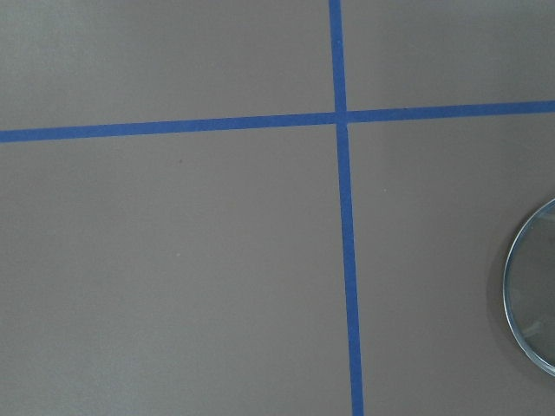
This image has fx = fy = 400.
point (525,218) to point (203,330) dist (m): 0.296
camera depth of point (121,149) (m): 0.346
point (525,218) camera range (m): 0.349
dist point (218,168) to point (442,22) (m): 0.229
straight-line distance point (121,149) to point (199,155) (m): 0.067
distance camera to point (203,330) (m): 0.349
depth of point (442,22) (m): 0.345
